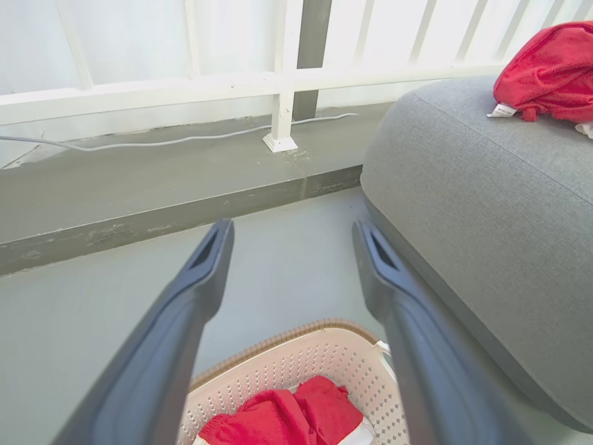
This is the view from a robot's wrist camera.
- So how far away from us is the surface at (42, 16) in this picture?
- 0.577 m.
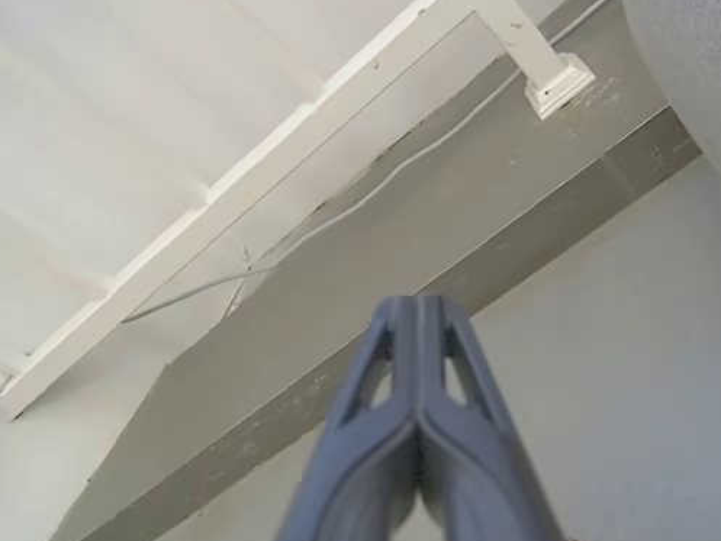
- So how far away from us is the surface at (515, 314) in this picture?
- 0.757 m.
